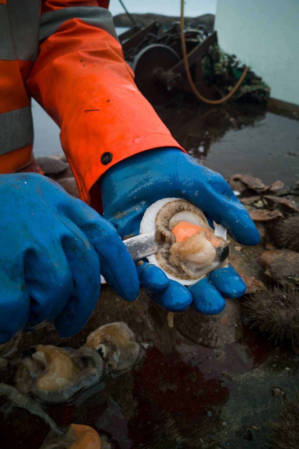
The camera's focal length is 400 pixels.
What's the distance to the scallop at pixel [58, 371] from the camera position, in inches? 19.5 inches
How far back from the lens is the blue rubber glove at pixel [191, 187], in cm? 50.6 centimetres
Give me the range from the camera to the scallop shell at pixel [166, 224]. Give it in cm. 52.5 centimetres
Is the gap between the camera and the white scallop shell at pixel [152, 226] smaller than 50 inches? Yep
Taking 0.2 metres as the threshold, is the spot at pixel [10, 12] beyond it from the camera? Yep
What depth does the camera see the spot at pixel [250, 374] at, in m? 0.523 metres
